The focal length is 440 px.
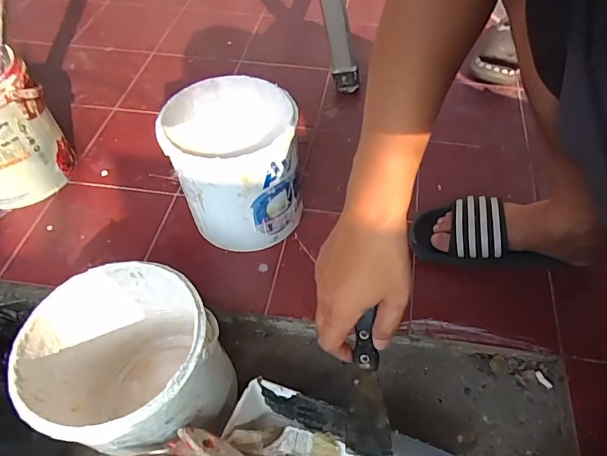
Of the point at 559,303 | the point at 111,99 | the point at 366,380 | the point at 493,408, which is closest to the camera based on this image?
the point at 366,380

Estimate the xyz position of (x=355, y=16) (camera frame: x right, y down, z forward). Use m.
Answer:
(0.141, -0.549, 1.178)

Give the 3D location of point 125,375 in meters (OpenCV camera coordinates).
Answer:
(-0.241, 0.204, 0.608)

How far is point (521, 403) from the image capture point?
54.5cm

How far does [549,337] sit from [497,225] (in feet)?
0.88

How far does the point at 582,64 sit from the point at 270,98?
391mm

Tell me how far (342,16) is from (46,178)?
0.58 m

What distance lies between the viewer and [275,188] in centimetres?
60.5

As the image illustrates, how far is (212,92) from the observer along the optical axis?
25.36 inches

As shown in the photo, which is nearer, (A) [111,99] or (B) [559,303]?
(B) [559,303]

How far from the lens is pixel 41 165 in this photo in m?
0.75

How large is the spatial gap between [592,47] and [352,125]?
1.681 ft

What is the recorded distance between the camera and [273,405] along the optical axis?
540 millimetres

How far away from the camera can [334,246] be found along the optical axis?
1.175 ft

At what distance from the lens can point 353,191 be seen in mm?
346

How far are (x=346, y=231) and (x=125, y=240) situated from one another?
47.3 centimetres

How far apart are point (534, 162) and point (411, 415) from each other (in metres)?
0.53

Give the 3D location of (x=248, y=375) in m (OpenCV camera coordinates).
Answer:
(-0.072, 0.199, 0.582)

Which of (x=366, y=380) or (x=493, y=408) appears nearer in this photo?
(x=366, y=380)

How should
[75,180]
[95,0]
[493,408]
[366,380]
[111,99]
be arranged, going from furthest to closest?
[95,0], [111,99], [75,180], [493,408], [366,380]

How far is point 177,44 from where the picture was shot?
3.481ft

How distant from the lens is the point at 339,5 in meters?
0.80

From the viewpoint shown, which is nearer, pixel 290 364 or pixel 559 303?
pixel 290 364
